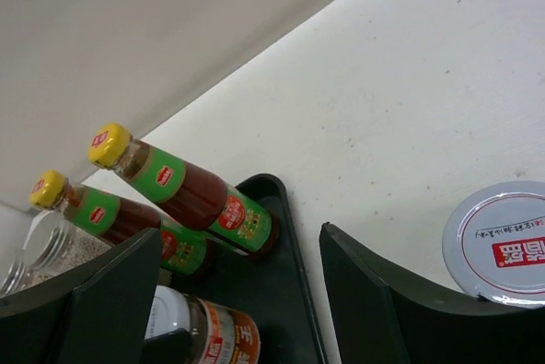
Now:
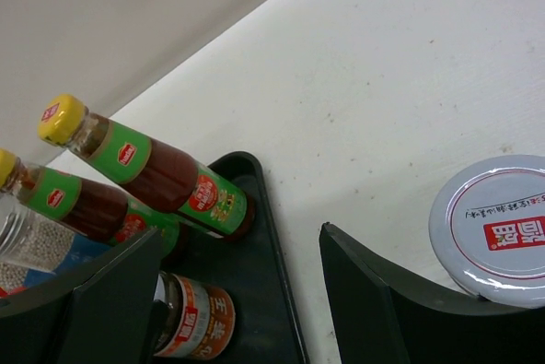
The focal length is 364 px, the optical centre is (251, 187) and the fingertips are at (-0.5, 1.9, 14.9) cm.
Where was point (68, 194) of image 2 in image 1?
[108, 212]
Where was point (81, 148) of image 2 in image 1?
[124, 171]
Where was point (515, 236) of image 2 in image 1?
[520, 255]
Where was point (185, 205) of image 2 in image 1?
[215, 224]
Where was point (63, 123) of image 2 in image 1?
[112, 149]
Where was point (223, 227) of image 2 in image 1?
[249, 244]
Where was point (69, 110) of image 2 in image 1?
[117, 137]
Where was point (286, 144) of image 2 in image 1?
[309, 167]
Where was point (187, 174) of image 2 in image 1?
[217, 195]
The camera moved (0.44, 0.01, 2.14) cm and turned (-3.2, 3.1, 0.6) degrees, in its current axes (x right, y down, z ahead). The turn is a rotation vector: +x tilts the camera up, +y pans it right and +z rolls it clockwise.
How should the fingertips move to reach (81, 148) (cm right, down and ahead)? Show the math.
Same point in image 1: (124, 171)
Lens distortion: small
Corrected for the turn = (124, 171) rotated by (3.2, -3.1, -0.6) degrees = (101, 151)
Shift in x = 101 − 81 = 20 px
Pixels from centre = 101 − 251 = -150 px
Depth = (focal length × move right − pixels from centre × move ahead) ÷ shift = (364 × 0.44 − (-150) × 2.14) ÷ 20 = (160.16 − (-321)) ÷ 20 = 481.16 ÷ 20 = 24.1 cm
Right of the camera = (x − centre x) × depth ÷ focal length = (81 − 251) × 24.1 ÷ 364 = -11.3 cm
Down from the camera = (y − centre y) × depth ÷ focal length = (148 − 187) × 24.1 ÷ 364 = -2.6 cm
Offset = (right, down, depth) − fingertips = (-11.3, -2.6, 24.1) − (-0.5, 1.9, 14.9) = (-10.8, -4.5, 9.2) cm
Between the fingers? no
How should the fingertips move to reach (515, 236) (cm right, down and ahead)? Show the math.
Same point in image 1: (520, 255)
Lens distortion: small
Corrected for the turn = (520, 255) rotated by (3.2, -3.1, -0.6) degrees = (489, 229)
Shift in x = 489 − 515 = -26 px
Pixels from centre = 489 − 251 = 238 px
Depth = (focal length × move right − pixels from centre × move ahead) ÷ shift = (364 × 0.44 − 238 × 2.14) ÷ (-26) = (160.16 − 509.32) ÷ (-26) = -349.16 ÷ (-26) = 13.4 cm
Right of the camera ≈ 9.9 cm
Down from the camera ≈ 1.8 cm
Offset = (right, down, depth) − fingertips = (9.9, 1.8, 13.4) − (-0.5, 1.9, 14.9) = (10.4, -0.1, -1.5) cm
Between the fingers? no
